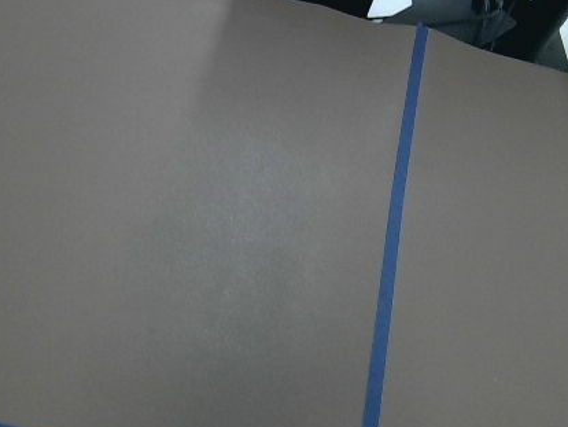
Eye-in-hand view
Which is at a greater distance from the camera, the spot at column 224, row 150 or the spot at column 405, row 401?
spot at column 224, row 150
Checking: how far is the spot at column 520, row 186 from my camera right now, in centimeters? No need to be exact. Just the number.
49
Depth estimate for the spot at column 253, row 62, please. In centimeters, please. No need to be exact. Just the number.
51
